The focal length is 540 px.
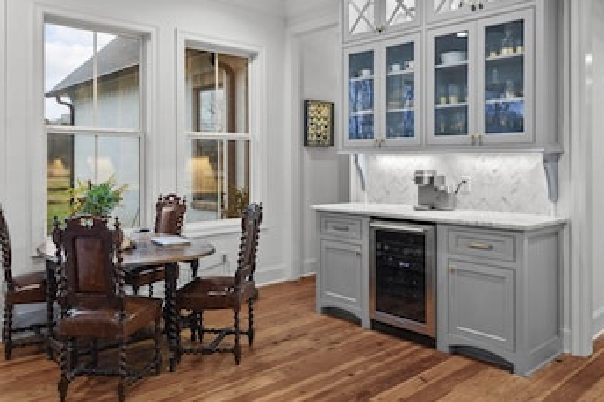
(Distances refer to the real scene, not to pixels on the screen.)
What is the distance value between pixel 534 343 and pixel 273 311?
223cm

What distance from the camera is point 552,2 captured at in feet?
11.2

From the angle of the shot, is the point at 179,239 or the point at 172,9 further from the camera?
the point at 172,9

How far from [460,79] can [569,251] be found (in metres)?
1.42

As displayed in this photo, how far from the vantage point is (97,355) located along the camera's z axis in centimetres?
354

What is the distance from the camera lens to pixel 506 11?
11.5 feet

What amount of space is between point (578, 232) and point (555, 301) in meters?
0.49

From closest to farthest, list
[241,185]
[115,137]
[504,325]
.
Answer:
[504,325] → [115,137] → [241,185]

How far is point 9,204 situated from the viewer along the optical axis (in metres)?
4.07

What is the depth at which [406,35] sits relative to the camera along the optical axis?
4.14 metres

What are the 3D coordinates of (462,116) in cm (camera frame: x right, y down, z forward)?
(118, -62, 386)

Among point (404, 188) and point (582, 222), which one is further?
point (404, 188)

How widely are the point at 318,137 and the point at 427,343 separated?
299 centimetres

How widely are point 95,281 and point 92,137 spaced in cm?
194

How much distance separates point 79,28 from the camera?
178 inches

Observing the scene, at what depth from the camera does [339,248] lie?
14.8 feet

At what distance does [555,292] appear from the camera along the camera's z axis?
144 inches

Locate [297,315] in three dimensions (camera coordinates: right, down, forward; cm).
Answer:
(-3, 97, 471)

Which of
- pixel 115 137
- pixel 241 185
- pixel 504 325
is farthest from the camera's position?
pixel 241 185

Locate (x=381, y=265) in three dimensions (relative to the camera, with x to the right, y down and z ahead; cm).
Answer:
(62, 49, 417)

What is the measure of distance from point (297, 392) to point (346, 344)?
0.86 meters

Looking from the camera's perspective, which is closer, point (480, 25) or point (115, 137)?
point (480, 25)

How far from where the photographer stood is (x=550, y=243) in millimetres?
3583
